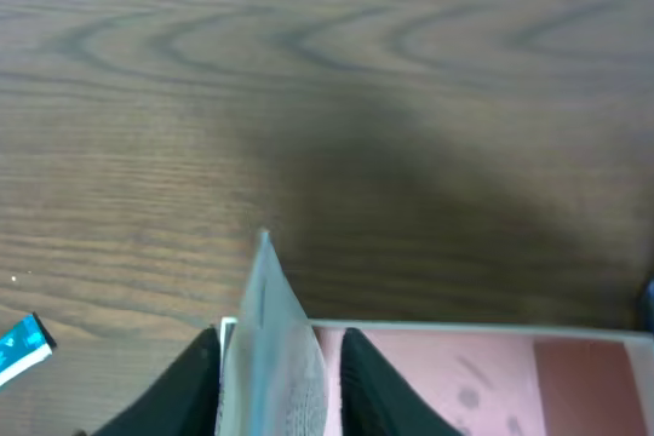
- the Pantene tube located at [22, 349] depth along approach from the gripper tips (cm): 13
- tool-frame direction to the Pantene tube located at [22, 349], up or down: down
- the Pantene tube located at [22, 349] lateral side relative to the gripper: left
